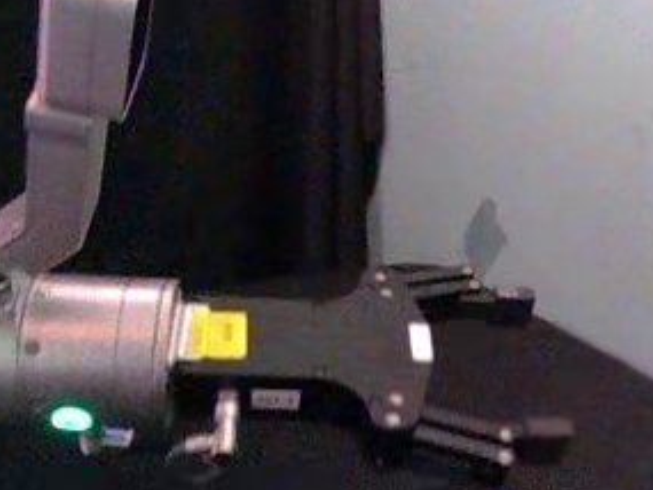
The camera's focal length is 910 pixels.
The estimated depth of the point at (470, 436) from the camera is 319 mm.
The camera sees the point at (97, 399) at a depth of 331 mm.
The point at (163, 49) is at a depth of 943 mm.
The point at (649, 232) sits 622 mm from the camera.
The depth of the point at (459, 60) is 830 mm.
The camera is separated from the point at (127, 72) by 258 mm.
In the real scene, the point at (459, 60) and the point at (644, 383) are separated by 359 mm, point to point.
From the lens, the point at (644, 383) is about 613 mm away.
